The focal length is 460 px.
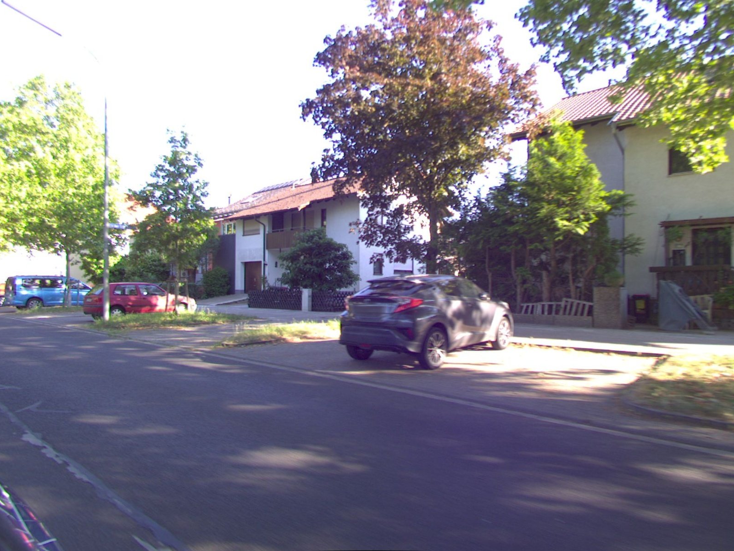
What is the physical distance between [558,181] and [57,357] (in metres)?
13.1

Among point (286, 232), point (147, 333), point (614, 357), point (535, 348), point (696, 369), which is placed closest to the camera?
point (696, 369)

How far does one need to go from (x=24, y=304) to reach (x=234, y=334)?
16553mm

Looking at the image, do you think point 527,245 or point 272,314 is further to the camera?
point 272,314

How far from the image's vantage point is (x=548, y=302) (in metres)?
13.9

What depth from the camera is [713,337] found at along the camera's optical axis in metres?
10.4

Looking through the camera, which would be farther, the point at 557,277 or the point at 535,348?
the point at 557,277

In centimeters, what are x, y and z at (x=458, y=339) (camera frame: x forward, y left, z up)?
(782, -157, -106)

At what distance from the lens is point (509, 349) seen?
947 cm

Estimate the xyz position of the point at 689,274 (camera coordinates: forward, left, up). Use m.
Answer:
(13.16, -9.35, 0.02)

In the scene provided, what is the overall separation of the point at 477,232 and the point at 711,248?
7020 millimetres

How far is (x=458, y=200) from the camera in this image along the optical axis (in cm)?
1690

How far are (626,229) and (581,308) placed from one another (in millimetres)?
3986

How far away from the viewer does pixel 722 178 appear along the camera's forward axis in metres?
13.5

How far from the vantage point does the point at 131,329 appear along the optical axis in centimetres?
1407

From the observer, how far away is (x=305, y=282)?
21.9m

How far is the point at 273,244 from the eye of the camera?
2874cm

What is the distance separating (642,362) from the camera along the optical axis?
24.7 ft

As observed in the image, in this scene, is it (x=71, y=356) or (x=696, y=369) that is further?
(x=71, y=356)

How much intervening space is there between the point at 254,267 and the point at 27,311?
40.4ft

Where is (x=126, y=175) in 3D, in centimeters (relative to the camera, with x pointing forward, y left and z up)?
(3782, 1970, 797)

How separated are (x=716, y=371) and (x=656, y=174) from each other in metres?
10.5

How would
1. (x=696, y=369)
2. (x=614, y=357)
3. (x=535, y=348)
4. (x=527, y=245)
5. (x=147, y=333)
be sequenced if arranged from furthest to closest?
(x=527, y=245)
(x=147, y=333)
(x=535, y=348)
(x=614, y=357)
(x=696, y=369)
